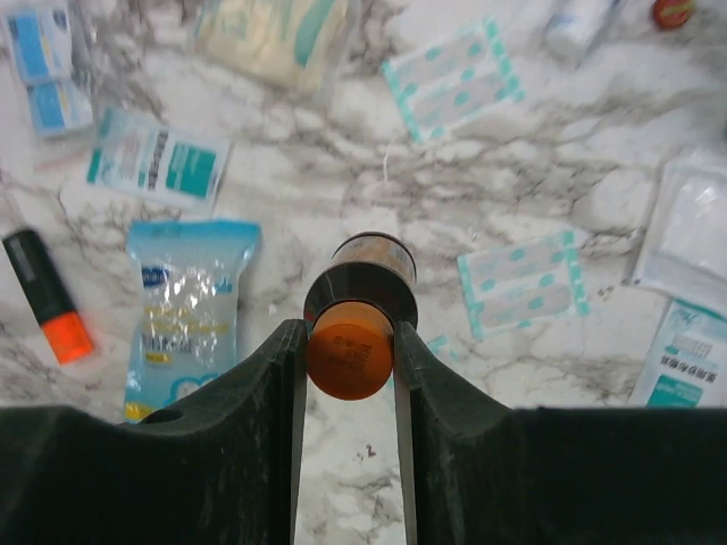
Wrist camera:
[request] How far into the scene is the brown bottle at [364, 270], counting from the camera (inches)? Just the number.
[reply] 6.6
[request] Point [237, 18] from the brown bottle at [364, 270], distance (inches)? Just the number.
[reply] 9.8
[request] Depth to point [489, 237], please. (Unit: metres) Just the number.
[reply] 0.334
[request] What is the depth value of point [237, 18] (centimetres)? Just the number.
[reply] 31.3
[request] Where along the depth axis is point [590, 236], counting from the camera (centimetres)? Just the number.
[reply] 33.3
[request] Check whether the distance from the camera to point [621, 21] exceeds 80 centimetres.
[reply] No
